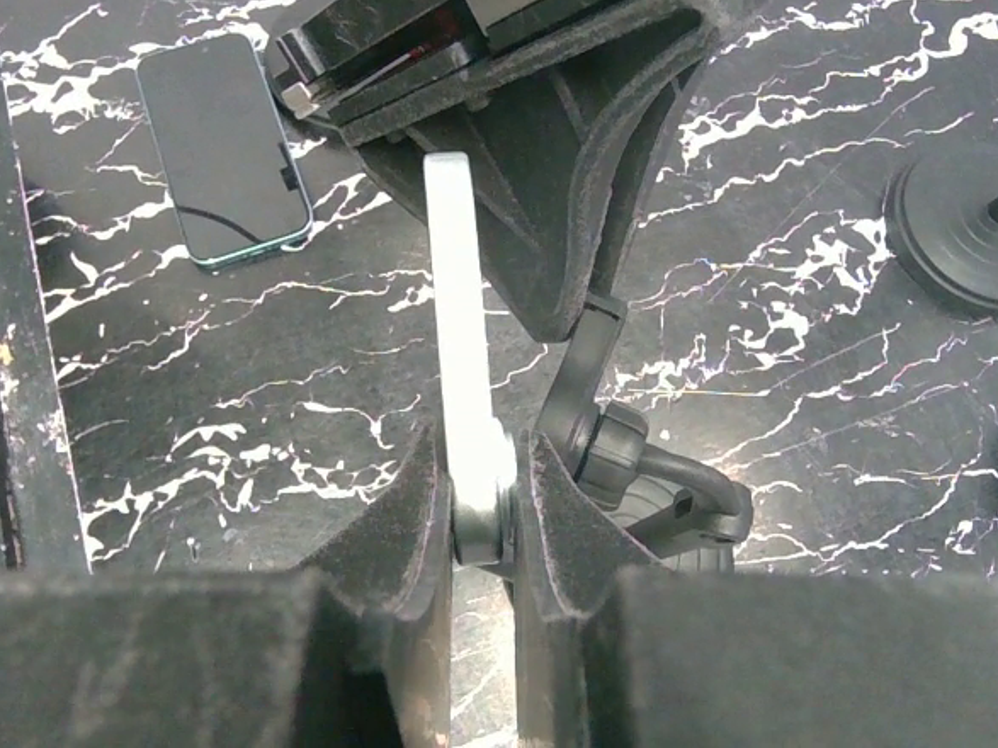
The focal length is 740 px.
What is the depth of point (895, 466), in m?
0.39
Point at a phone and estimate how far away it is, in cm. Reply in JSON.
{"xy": [233, 179], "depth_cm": 41.6}
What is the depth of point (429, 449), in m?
0.13
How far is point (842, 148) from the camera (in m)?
0.46
